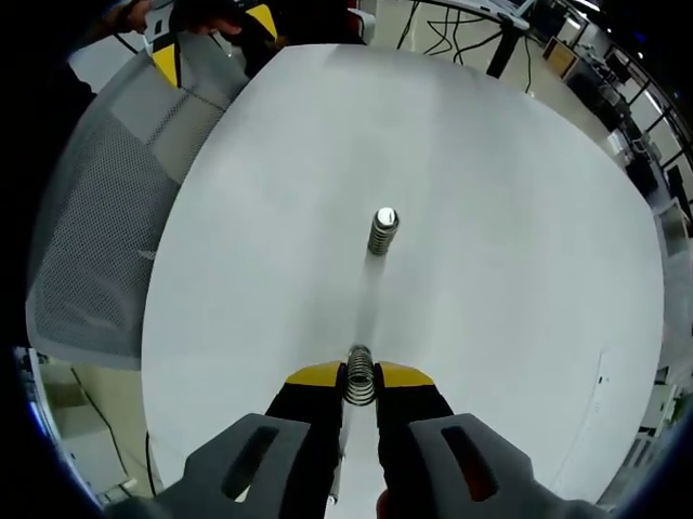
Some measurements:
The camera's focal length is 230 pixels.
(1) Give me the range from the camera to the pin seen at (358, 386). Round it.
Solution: 10 cm
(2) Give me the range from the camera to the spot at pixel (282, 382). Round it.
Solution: 16 cm
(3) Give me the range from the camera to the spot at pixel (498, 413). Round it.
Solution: 15 cm
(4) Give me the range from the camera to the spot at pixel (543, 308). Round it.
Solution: 17 cm
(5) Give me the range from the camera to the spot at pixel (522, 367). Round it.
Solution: 16 cm
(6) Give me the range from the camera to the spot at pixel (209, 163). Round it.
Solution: 20 cm
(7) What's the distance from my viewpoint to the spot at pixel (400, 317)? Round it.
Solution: 17 cm
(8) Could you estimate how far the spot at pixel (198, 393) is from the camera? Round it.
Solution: 15 cm
